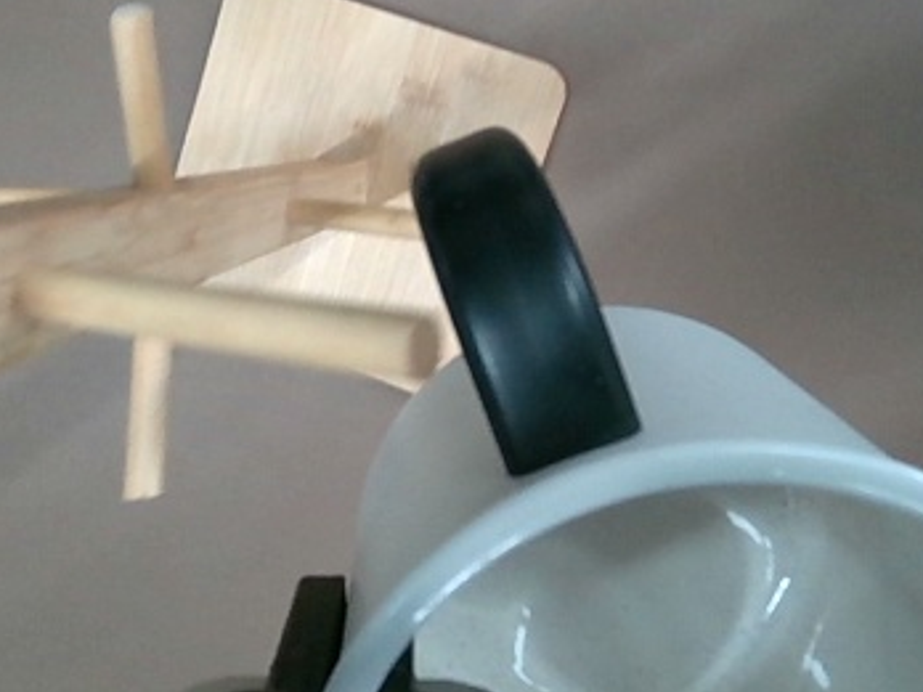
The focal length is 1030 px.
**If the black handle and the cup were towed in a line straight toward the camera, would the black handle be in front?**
yes

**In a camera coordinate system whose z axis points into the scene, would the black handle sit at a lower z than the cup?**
yes

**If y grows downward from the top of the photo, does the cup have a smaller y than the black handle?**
no

